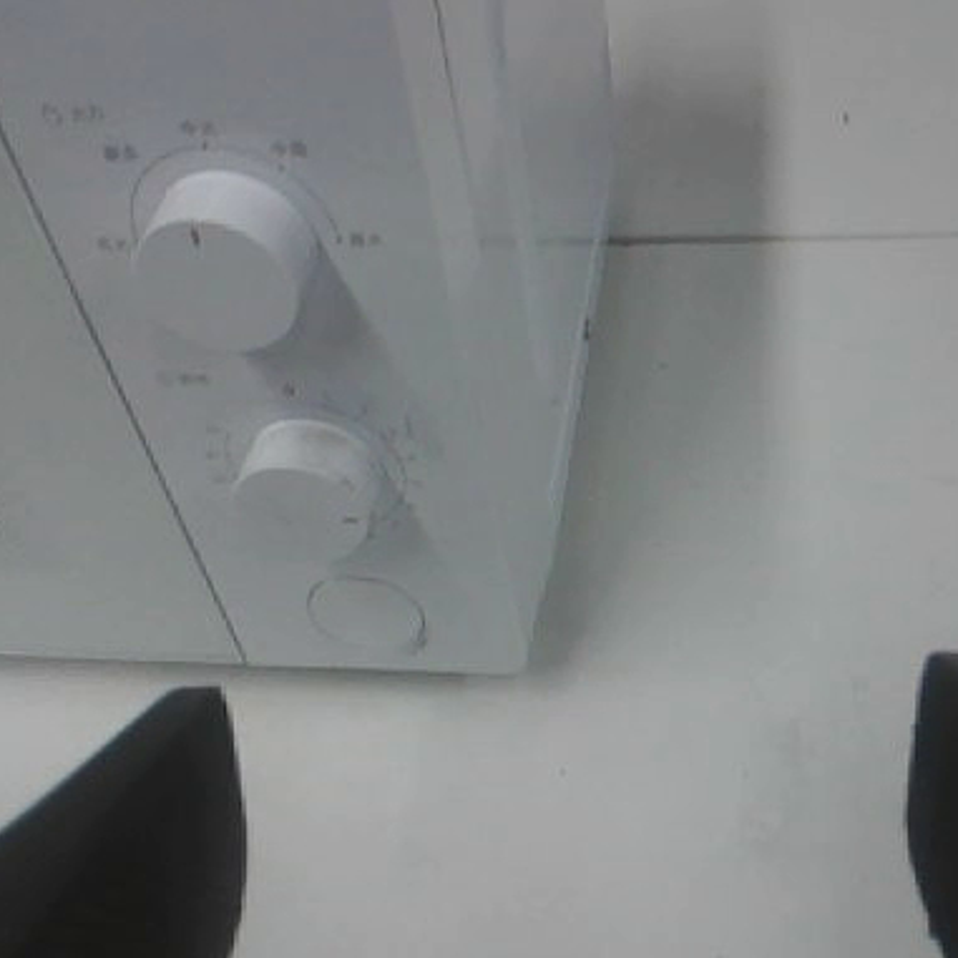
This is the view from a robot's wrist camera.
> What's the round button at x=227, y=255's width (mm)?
about 35 mm
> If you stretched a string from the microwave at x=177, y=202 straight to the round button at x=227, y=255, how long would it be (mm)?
about 16 mm
